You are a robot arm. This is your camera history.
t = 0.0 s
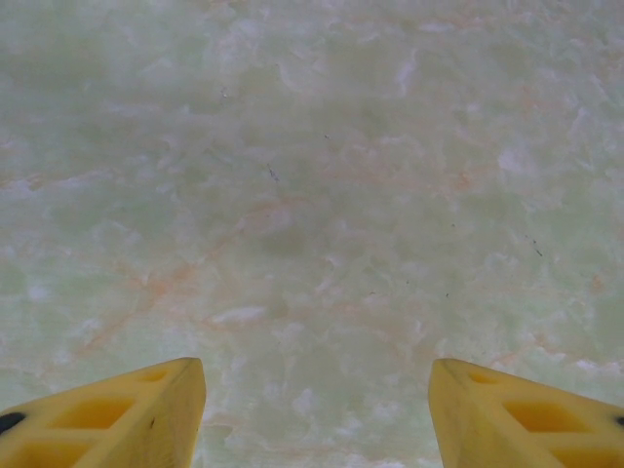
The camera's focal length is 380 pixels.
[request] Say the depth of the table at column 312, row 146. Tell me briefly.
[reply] Close to 250mm.
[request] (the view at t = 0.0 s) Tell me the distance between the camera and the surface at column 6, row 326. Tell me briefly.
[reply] The surface at column 6, row 326 sits about 198mm away.
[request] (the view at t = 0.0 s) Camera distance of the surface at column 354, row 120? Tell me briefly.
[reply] It's 260mm away.
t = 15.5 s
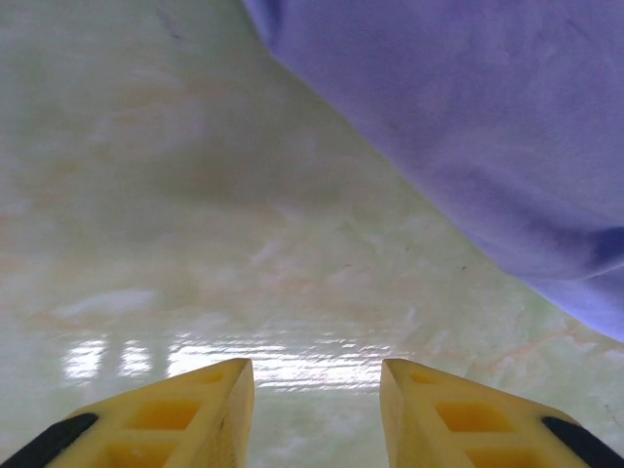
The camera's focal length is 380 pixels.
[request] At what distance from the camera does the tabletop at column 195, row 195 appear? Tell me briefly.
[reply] Approximately 123mm.
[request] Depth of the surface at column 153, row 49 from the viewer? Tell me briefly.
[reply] Estimated at 111mm.
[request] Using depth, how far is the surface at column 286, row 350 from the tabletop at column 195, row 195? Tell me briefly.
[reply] Just about 66mm.
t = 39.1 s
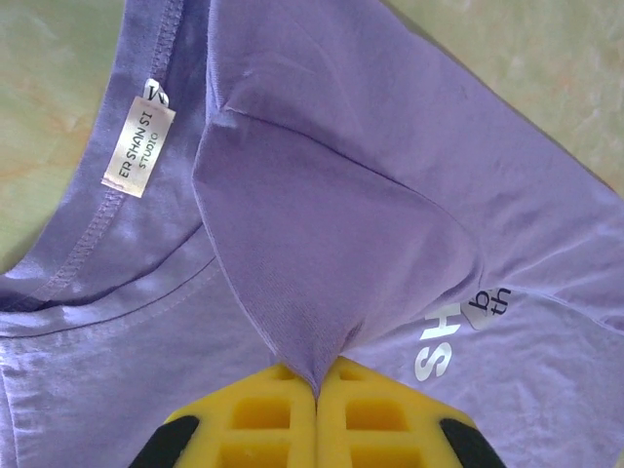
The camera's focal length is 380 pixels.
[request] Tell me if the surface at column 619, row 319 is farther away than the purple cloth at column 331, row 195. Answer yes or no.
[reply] Yes
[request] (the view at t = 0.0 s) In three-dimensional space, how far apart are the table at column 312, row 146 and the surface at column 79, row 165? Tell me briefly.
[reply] They're about 140mm apart.
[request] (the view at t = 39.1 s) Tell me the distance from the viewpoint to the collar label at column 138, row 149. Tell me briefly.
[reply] 161mm.
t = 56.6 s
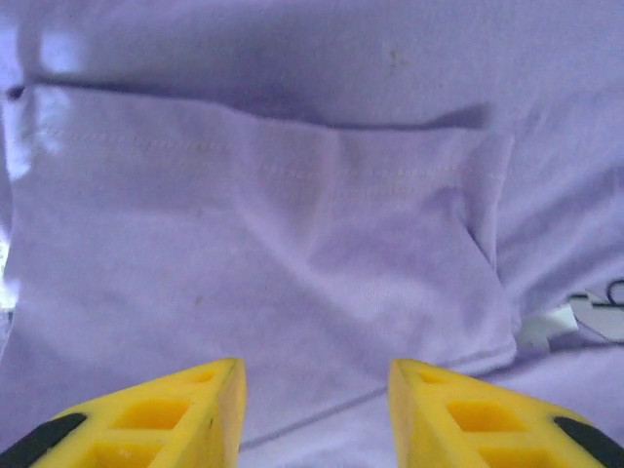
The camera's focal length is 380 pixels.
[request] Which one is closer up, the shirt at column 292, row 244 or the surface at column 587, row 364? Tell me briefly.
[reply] Pretty sure it's the shirt at column 292, row 244.
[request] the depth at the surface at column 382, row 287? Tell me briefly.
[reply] 152mm or so.
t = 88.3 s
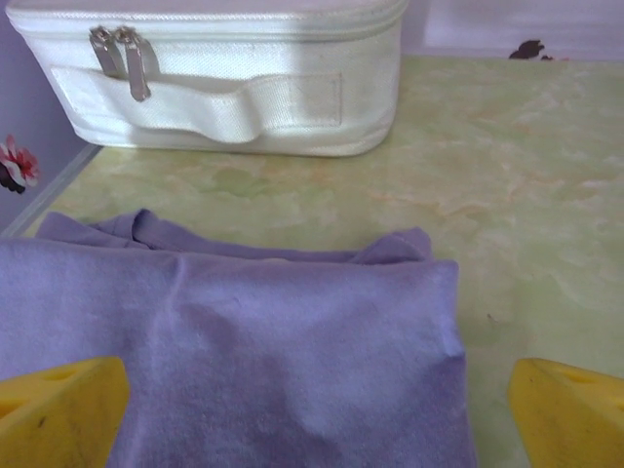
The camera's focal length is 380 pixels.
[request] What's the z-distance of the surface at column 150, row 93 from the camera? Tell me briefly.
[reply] I'd say 234mm.
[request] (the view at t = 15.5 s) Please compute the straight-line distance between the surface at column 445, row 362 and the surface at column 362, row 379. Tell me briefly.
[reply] 38mm
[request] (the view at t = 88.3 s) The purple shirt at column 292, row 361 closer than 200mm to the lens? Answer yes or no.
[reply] Yes
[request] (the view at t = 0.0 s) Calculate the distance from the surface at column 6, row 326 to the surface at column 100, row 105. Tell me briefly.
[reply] Roughly 133mm.
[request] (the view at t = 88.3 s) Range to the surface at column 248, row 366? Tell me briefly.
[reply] 131mm.
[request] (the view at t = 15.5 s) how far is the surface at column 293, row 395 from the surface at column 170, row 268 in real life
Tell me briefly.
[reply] Best guess: 69mm.
